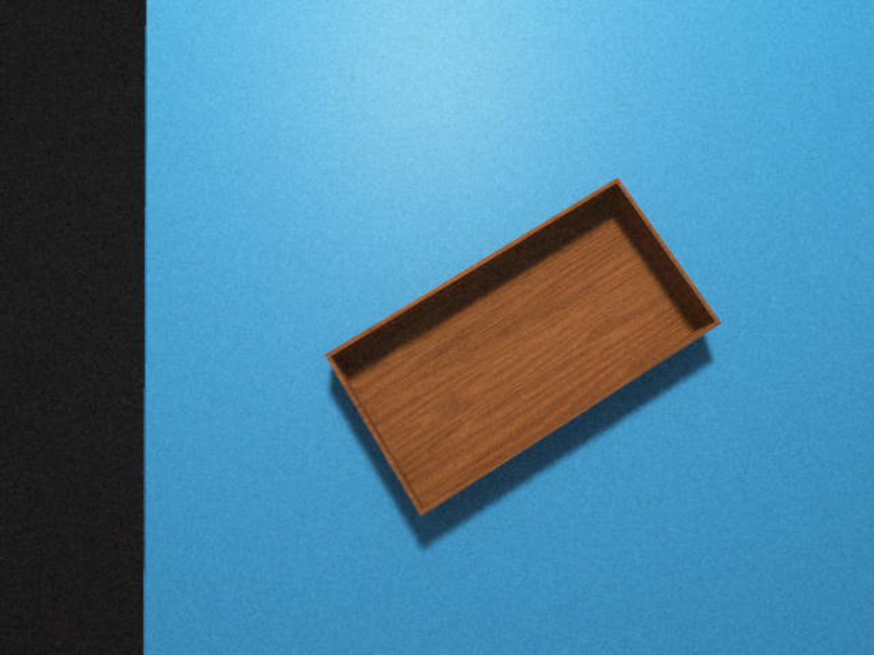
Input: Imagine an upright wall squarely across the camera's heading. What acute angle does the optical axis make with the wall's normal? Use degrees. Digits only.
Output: 80
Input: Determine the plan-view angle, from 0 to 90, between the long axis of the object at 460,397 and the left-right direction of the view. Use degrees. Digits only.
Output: 32
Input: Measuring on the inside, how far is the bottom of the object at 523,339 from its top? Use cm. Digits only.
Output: 1.9
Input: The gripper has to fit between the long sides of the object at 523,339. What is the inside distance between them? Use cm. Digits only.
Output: 8.7
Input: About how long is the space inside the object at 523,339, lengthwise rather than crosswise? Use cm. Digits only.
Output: 17.2
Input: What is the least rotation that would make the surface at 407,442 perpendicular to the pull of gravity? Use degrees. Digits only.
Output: 0
